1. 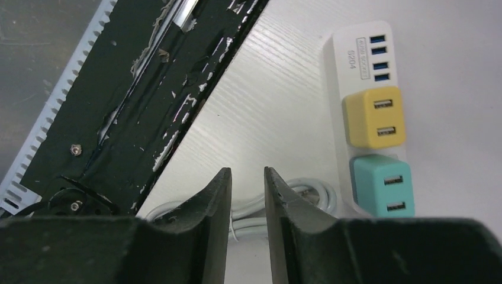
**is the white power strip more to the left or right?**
right

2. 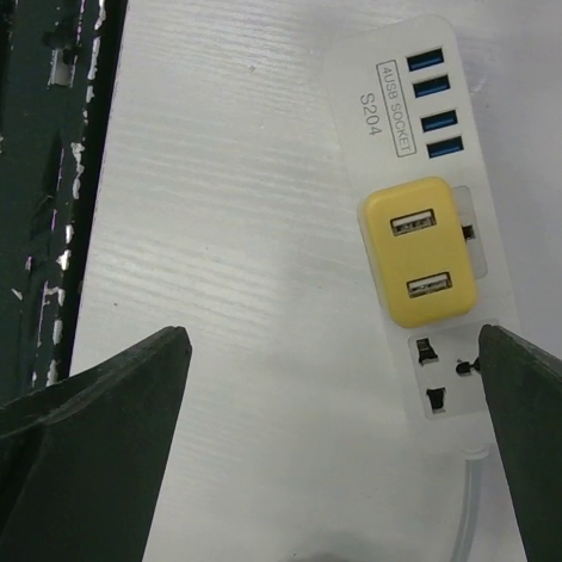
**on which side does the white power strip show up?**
right

